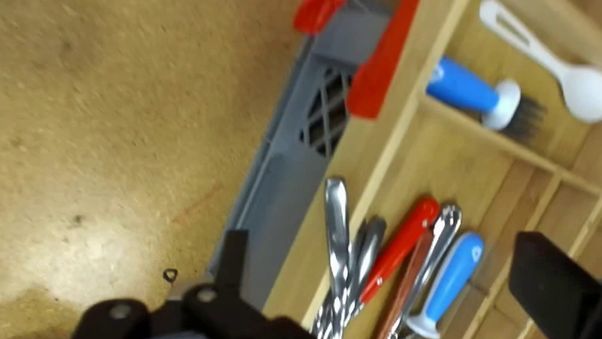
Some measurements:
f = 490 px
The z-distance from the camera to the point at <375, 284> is 0.32 metres.
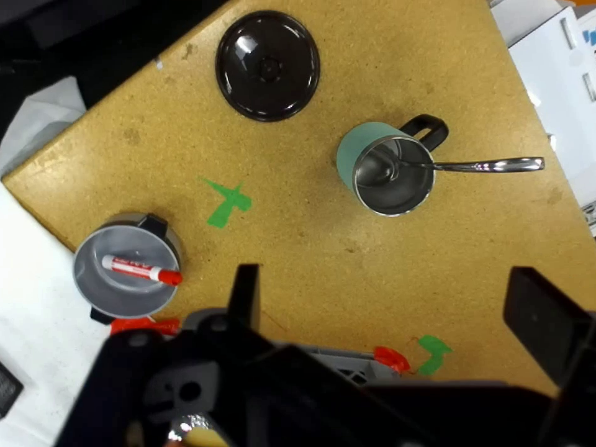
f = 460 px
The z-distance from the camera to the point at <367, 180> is 0.54 metres.
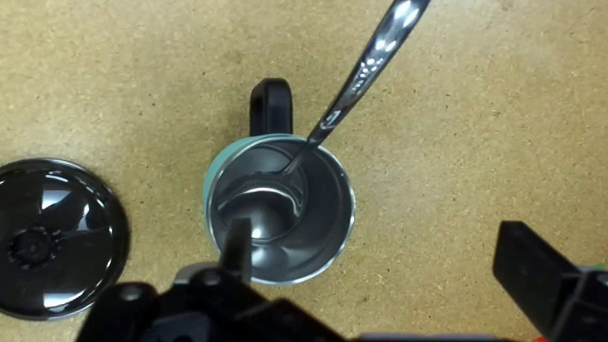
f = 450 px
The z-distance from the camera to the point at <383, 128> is 0.39 metres.
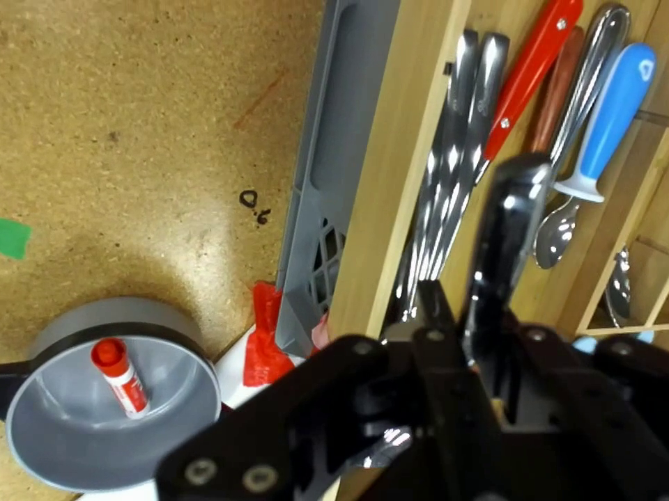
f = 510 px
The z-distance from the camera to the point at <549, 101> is 0.24 metres.
